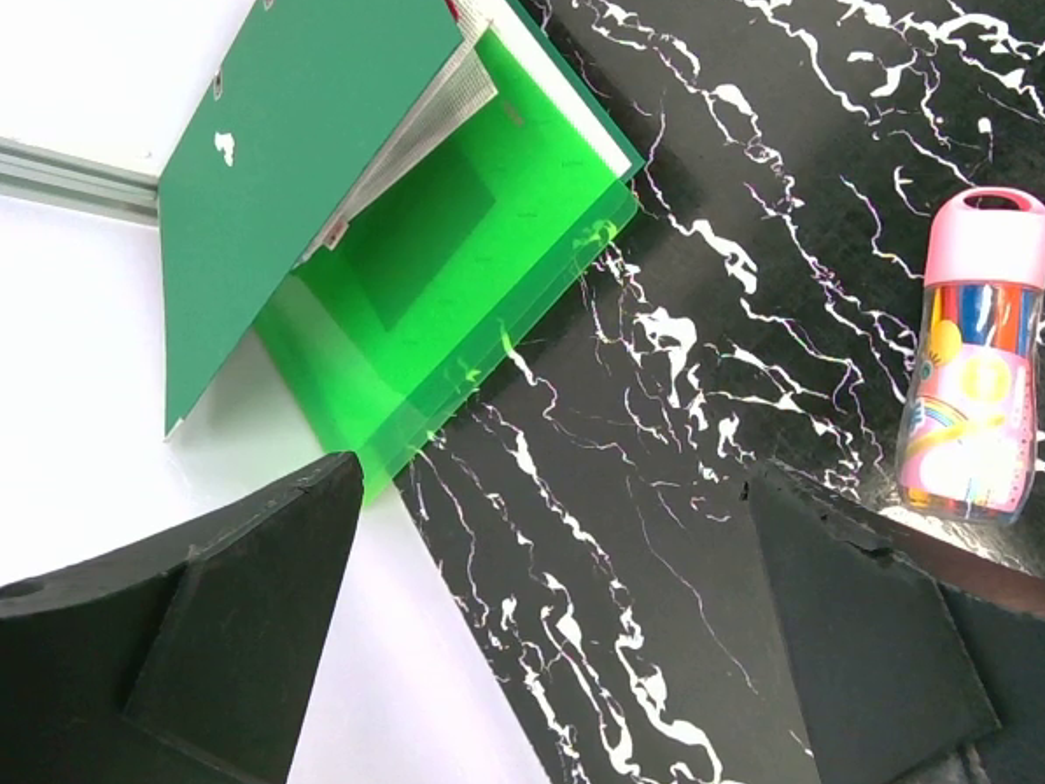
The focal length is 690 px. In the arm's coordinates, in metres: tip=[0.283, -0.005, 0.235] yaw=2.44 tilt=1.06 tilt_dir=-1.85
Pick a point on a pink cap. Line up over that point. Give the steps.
Pink cap: at (977, 244)
Where the gripper would land: (825, 449)
Error right in the picture: about 0.068 m
Error up in the picture: about 0.084 m
Picture right, in the arm's axes = (cos(yaw), sin(yaw)) = (cos(2.44), sin(2.44)) = (-0.764, 0.645)
Picture up, in the arm's axes = (-sin(yaw), cos(yaw)) = (-0.645, -0.764)
Move = error right * picture right + error up * picture up = 0.068 * (-0.764, 0.645) + 0.084 * (-0.645, -0.764) = (-0.106, -0.020) m
Goal = tip + move = (0.283, -0.005) + (-0.106, -0.020) = (0.177, -0.025) m
Distance to move = sqrt((-0.106)^2 + (-0.020)^2) = 0.108 m
Lined up before the move (within 0.02 m)? 0.108 >= 0.02, so no
